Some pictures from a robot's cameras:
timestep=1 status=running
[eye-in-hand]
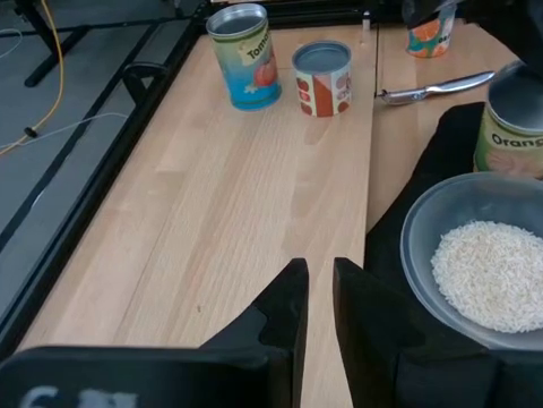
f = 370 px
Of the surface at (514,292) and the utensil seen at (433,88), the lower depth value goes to the surface at (514,292).
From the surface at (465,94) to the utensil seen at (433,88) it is 4.2 cm.
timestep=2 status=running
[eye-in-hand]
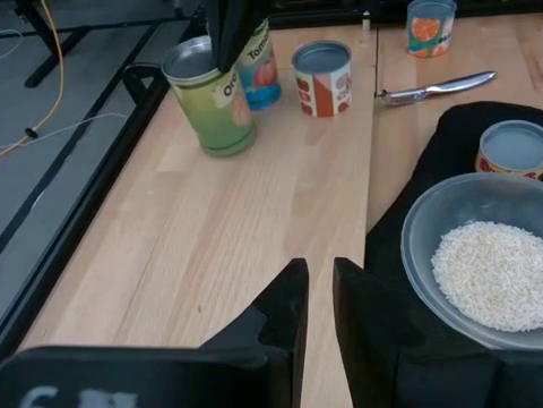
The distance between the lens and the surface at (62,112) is 240.7 cm.
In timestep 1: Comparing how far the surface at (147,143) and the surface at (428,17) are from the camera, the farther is the surface at (147,143).
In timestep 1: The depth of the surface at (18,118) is 246.1 cm.
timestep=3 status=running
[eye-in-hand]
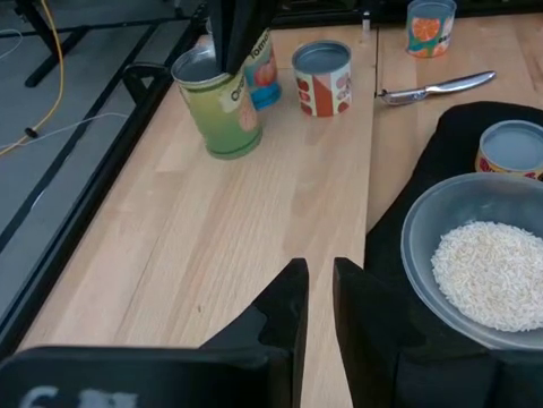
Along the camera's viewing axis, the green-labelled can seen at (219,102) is 35.4 cm out.
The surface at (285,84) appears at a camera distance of 47.8 cm.
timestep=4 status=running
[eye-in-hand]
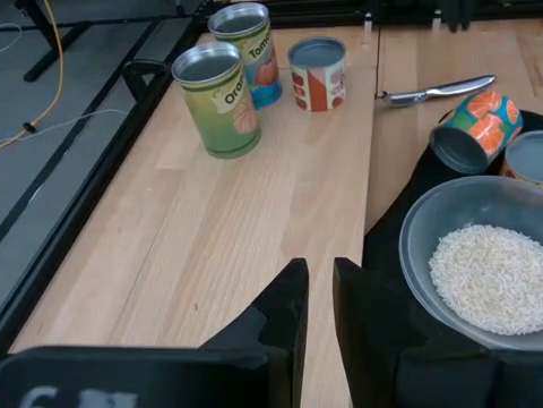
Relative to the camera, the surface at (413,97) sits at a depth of 47.0 cm.
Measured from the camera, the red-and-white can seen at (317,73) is 38.9 cm away.
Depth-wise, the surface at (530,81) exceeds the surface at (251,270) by 14.9 cm.
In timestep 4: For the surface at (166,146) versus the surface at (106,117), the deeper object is the surface at (106,117).
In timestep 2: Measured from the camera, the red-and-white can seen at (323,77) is 38.4 cm away.
